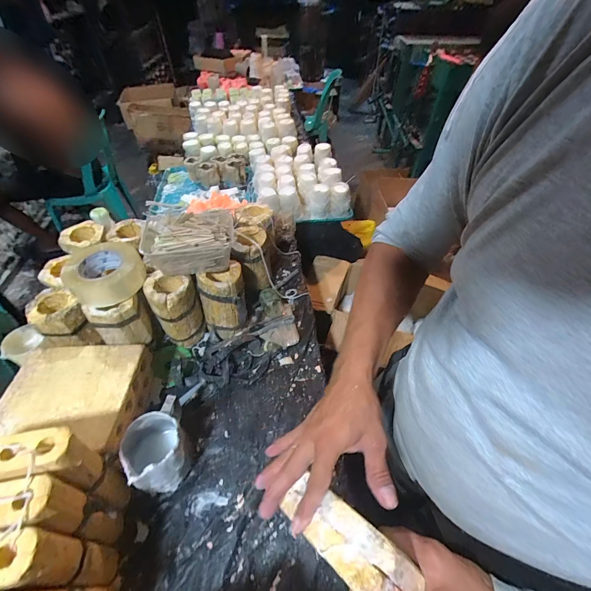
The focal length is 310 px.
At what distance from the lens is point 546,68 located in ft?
0.642

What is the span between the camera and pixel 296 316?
74.7 cm

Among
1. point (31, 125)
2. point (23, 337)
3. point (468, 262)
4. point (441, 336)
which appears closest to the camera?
point (468, 262)

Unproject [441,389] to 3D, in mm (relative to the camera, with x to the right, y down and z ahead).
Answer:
(129, 83, 273)

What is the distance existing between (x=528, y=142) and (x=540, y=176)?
0.098 ft

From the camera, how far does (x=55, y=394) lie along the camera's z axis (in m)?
0.500

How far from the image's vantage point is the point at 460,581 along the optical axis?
0.255 metres

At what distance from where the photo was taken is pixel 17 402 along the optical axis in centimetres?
49.6

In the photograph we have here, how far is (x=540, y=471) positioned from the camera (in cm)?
21.0

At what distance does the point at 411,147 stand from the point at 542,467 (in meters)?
2.597

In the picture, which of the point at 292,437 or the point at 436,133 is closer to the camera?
the point at 292,437

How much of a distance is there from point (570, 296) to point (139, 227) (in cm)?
77.2

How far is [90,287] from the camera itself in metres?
0.533

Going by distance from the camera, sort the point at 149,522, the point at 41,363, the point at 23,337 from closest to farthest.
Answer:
1. the point at 149,522
2. the point at 41,363
3. the point at 23,337

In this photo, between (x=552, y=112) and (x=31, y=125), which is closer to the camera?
(x=552, y=112)

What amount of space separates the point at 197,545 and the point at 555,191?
60.2cm

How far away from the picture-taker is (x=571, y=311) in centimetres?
18.3

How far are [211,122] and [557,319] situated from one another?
1558 mm

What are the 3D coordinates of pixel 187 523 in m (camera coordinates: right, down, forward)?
(-0.168, 0.354, 0.480)

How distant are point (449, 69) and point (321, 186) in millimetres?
1856

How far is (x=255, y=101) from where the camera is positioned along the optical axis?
1614 millimetres

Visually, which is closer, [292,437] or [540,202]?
[540,202]

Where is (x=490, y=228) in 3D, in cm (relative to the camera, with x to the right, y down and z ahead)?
(14.6, -5.0, 23.1)
